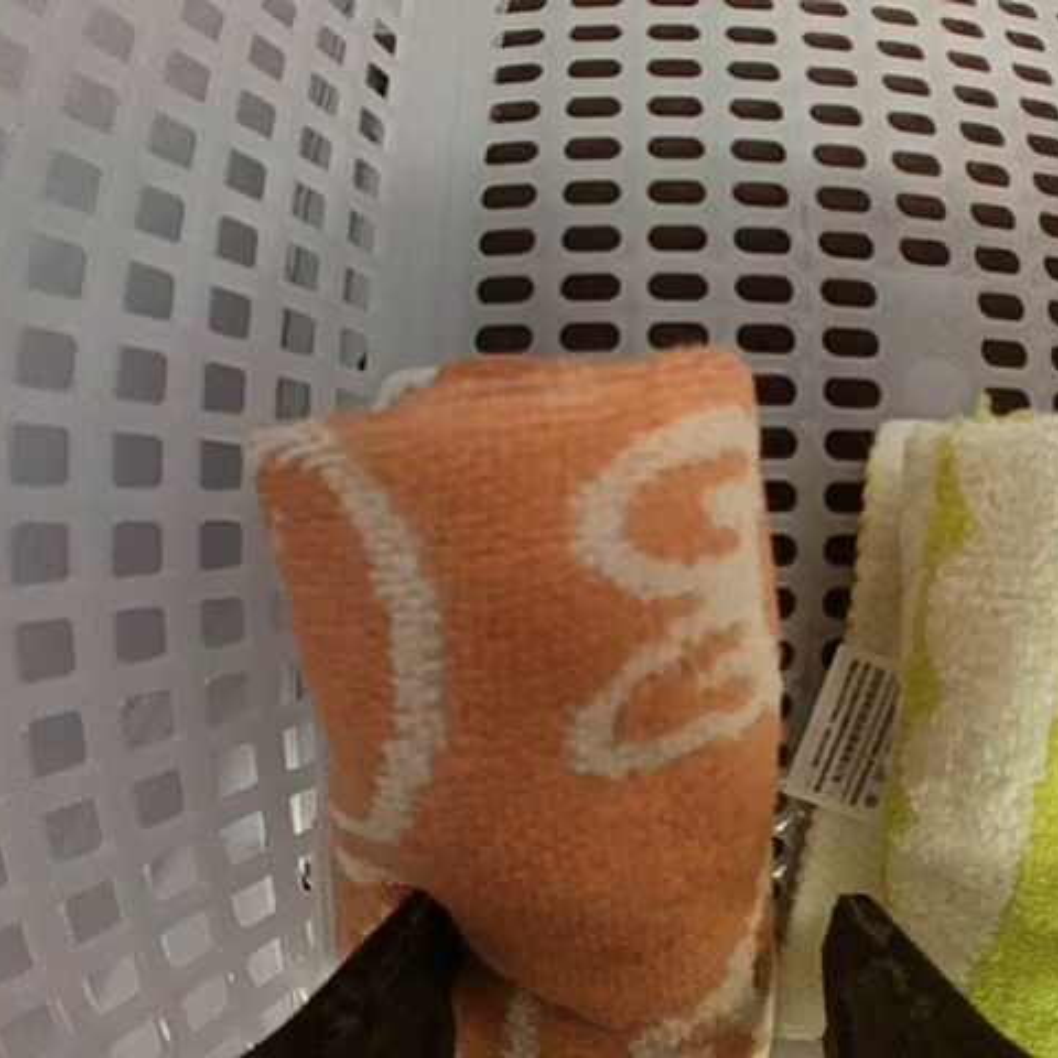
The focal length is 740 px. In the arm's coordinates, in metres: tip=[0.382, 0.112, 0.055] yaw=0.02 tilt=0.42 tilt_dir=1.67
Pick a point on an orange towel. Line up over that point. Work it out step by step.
Orange towel: at (525, 563)
Going straight down, the gripper lands at: (637, 935)
Gap right in the picture ~ -0.010 m
Gap up in the picture ~ 0.051 m
Picture right, in the arm's axes = (cos(yaw), sin(yaw)) = (cos(0.02), sin(0.02)) = (1.000, 0.020)
Picture up, in the arm's axes = (-sin(yaw), cos(yaw)) = (-0.020, 1.000)
Move = gap right * picture right + gap up * picture up = -0.010 * (1.000, 0.020) + 0.051 * (-0.020, 1.000) = (-0.011, 0.051) m
Target = tip + move = (0.382, 0.112) + (-0.011, 0.051) = (0.371, 0.163) m
Distance to move = sqrt((-0.011)**2 + 0.051**2) = 0.052 m
Lined up already (within 0.02 m)? 0.052 >= 0.02, so no
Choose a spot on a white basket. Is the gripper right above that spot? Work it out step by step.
White basket: at (197, 214)
Going straight down, the gripper lands at: (637, 935)
Gap right in the picture ~ -0.062 m
Gap up in the picture ~ 0.099 m
Picture right, in the arm's axes = (cos(yaw), sin(yaw)) = (cos(0.02), sin(0.02)) = (1.000, 0.020)
Picture up, in the arm's axes = (-sin(yaw), cos(yaw)) = (-0.020, 1.000)
Move = gap right * picture right + gap up * picture up = -0.062 * (1.000, 0.020) + 0.099 * (-0.020, 1.000) = (-0.064, 0.098) m
Target = tip + move = (0.382, 0.112) + (-0.064, 0.098) = (0.318, 0.210) m
Distance to move = sqrt((-0.064)**2 + 0.098**2) = 0.117 m
Lined up (within 0.02 m)? 0.117 >= 0.02, so no
